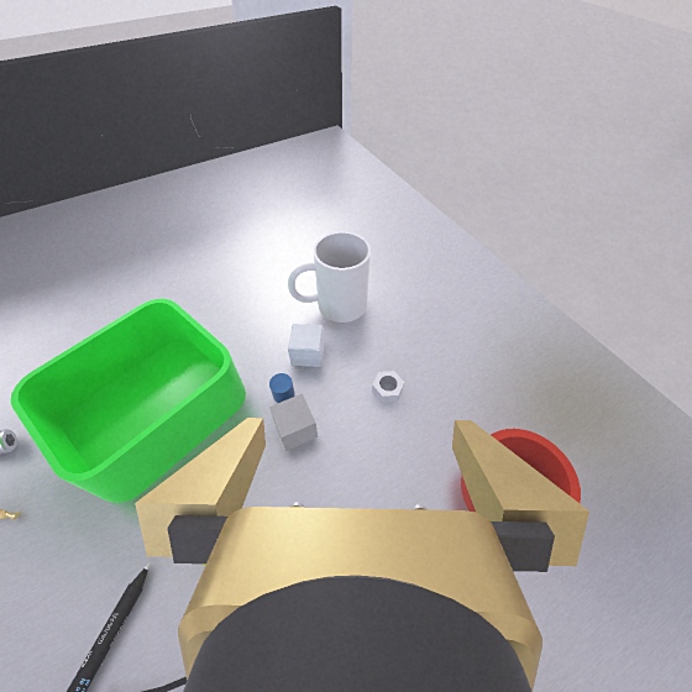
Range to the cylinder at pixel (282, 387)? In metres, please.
Approximately 0.419 metres

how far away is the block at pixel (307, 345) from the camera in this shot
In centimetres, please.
Approximately 43.9 centimetres

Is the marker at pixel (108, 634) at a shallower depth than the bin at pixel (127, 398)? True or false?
True

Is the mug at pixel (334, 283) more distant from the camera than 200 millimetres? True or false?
True

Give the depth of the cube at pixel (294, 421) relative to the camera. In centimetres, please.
Approximately 38.4 centimetres

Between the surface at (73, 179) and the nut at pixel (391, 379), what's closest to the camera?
The nut at pixel (391, 379)

